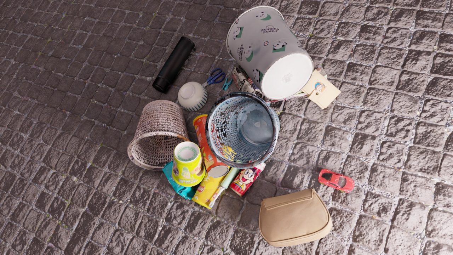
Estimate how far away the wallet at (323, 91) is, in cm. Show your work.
Edges: (312, 72), (337, 95)
True span across the view ~ 11.5 cm
Apparent span = sqrt((337 - 312)**2 + (95 - 72)**2) = 34 px
Focal length ~ 320 px
Distance from the camera = focal length * true span / apparent span = 320 * 11.5 / 34 = 108.2 cm
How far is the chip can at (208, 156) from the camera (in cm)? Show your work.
Edges: (196, 116), (221, 176)
True span across the view ~ 21.3 cm
Apparent span = sqrt((221 - 196)**2 + (176 - 116)**2) = 65 px
Distance from the camera = focal length * true span / apparent span = 320 * 21.3 / 65 = 104.9 cm
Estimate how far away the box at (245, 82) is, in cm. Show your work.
Edges: (234, 67), (262, 98)
True span across the view ~ 15.6 cm
Apparent span = sqrt((262 - 234)**2 + (98 - 67)**2) = 42 px
Distance from the camera = focal length * true span / apparent span = 320 * 15.6 / 42 = 118.9 cm
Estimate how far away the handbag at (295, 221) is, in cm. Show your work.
Edges: (259, 228), (329, 212)
True span across the view ~ 21.1 cm
Apparent span = sqrt((329 - 259)**2 + (228 - 212)**2) = 72 px
Distance from the camera = focal length * true span / apparent span = 320 * 21.1 / 72 = 93.8 cm
